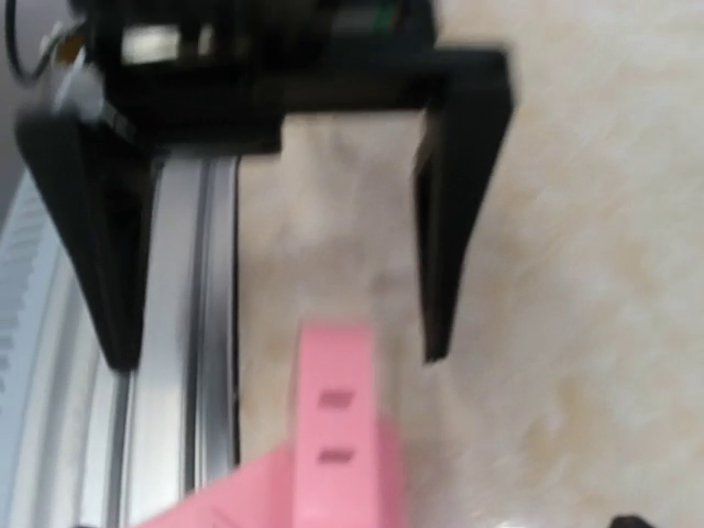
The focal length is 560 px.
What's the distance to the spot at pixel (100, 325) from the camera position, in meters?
0.154 meters.

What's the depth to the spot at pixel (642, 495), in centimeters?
18.4 centimeters.

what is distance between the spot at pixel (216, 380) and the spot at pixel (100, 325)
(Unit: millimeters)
75 millimeters.

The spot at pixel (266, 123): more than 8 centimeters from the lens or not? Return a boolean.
True

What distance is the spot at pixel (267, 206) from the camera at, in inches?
11.0 inches.

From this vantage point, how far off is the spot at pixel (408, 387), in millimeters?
216 millimeters.

